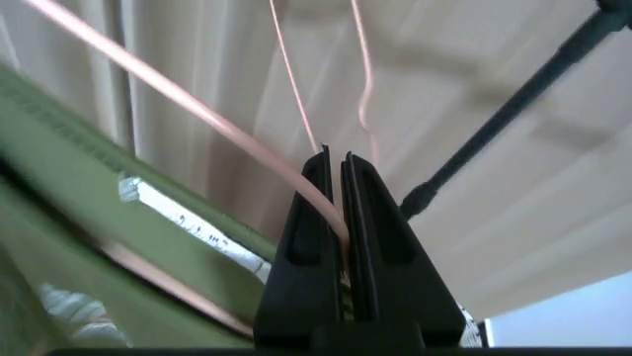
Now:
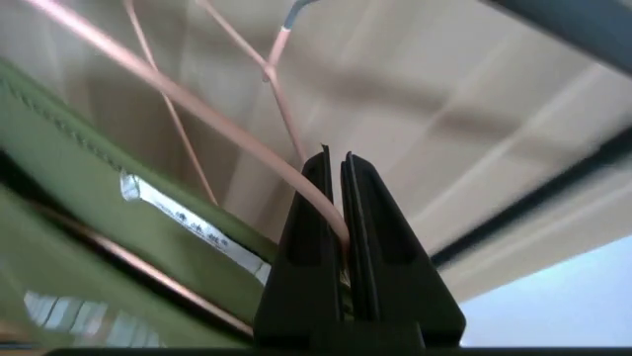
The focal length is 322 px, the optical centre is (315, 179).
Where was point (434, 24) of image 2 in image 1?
out of view
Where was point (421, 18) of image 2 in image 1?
out of view
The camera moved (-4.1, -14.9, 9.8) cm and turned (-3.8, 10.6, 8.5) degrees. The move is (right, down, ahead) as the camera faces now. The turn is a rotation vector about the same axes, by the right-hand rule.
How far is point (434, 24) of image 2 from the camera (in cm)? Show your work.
In image 1: out of view, so can't triangulate
Estimated depth ≈ 40.7 cm
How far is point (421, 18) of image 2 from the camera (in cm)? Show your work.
In image 1: out of view, so can't triangulate
Estimated depth ≈ 40.2 cm
